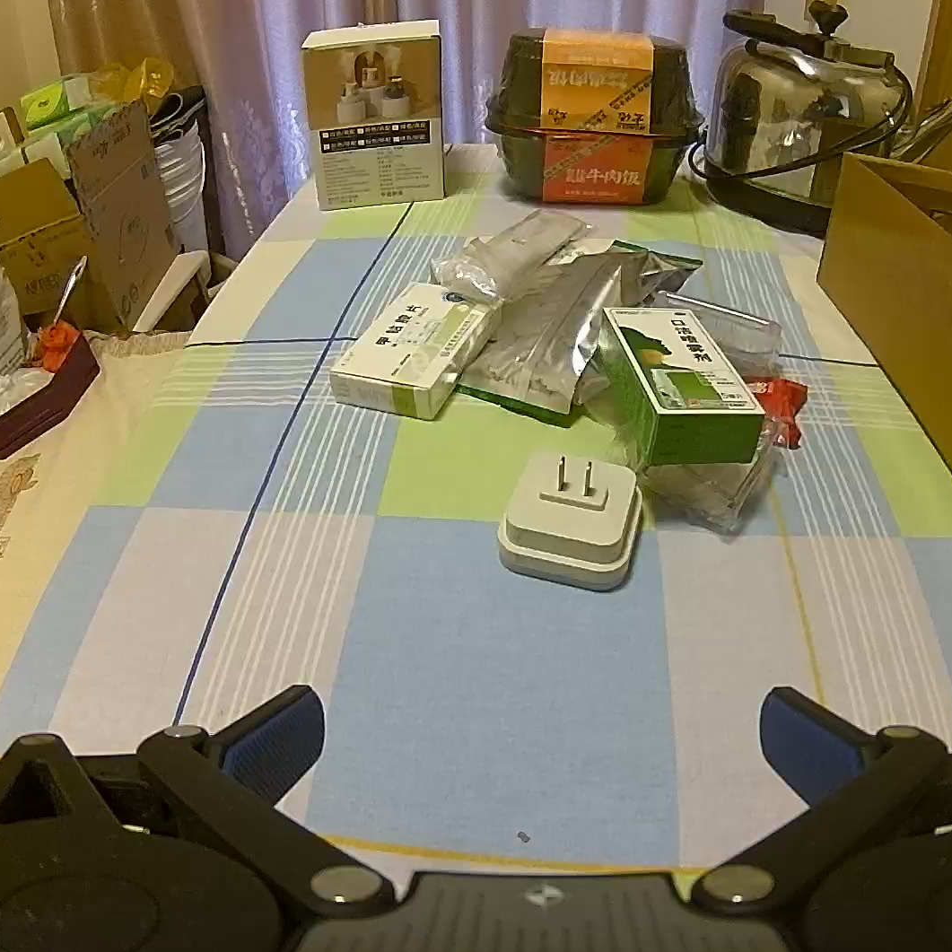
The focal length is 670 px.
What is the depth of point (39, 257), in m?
0.850
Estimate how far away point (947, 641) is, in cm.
29.2
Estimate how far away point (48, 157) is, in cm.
74.9
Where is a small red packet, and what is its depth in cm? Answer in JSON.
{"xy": [778, 396], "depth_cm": 38.8}
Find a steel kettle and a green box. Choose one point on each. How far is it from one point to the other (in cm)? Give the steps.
Steel kettle: pixel (798, 100), depth ≈ 51.4 cm
Green box: pixel (688, 408), depth ≈ 29.5 cm
Gap in the image plane ≈ 40.1 cm
Depth gap = 51.4 - 29.5 = 21.9 cm
Distance = √(gap in the image plane² + depth gap²) = √(40.1² + 21.9²) = 45.7 cm
